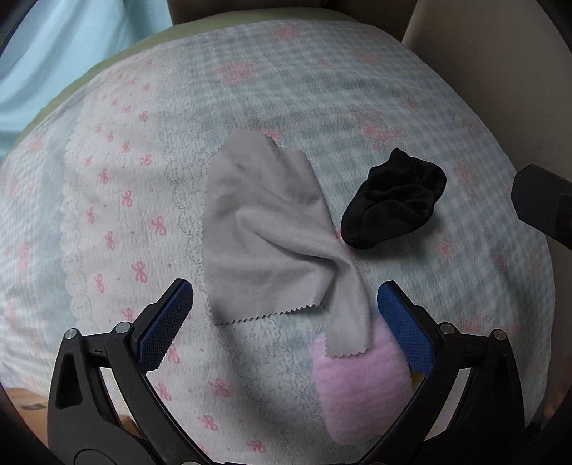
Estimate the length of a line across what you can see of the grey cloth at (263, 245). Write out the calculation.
Physical span ≈ 8.5 cm
Opposite edges: (203, 254), (337, 236)
Apparent span = √((337 − 203)² + (254 − 236)²) = 135 px
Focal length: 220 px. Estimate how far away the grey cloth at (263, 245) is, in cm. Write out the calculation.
Depth = focal length × physical span ÷ apparent span = 220 × 8.5 ÷ 135 = 13.9 cm
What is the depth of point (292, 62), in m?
0.196
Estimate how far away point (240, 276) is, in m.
0.129
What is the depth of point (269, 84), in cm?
18.1
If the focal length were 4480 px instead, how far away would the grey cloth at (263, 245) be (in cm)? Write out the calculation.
Depth = focal length × physical span ÷ apparent span = 4480 × 8.5 ÷ 135 = 282.1 cm
